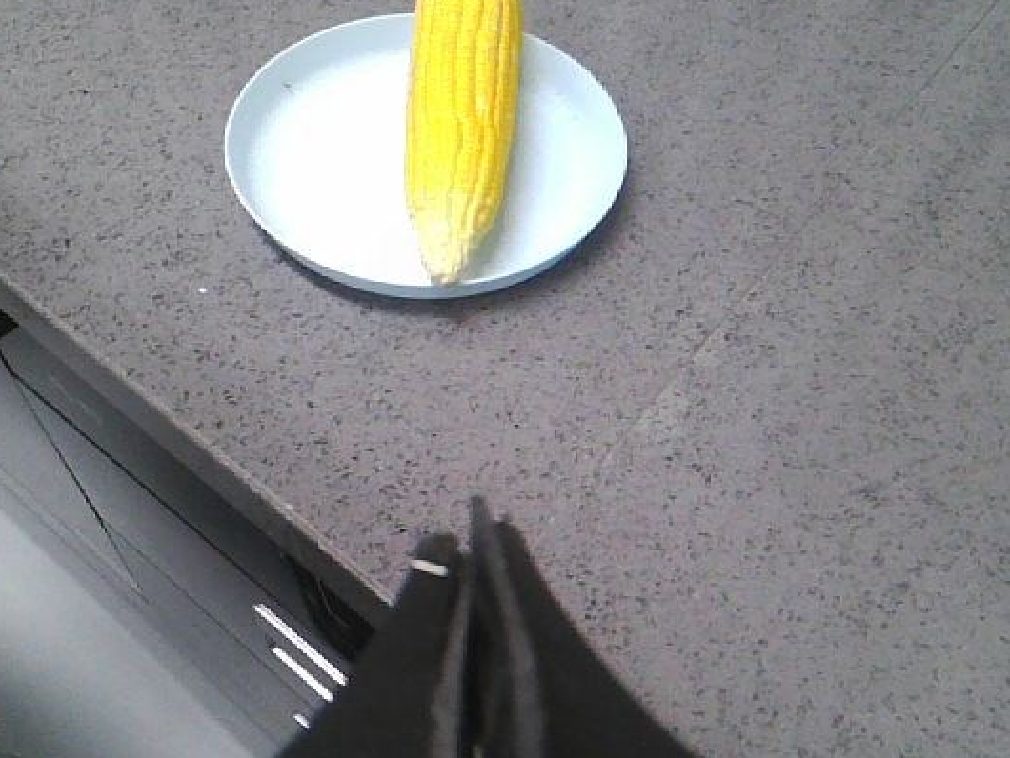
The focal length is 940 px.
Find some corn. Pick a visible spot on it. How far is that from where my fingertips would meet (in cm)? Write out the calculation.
Where the fingertips would meet: at (481, 602), depth ≈ 11.7 cm
Corn: at (469, 10), depth ≈ 42.3 cm
Forward = object depth - fingertip depth = 42.3 - 11.7 = 30.6 cm
Right of the fingertips ≈ 0.3 cm
Down from the fingertips ≈ -18.3 cm
Straight-line distance = sqrt(forward^2 + right^2 + down^2) = sqrt(30.6^2 + 0.3^2 + (-18.3)^2) = 35.7 cm
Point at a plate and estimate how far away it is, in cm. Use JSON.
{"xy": [317, 119], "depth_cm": 45.4}
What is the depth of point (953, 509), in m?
0.35
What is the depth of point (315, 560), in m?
0.34
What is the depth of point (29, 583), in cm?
113.8
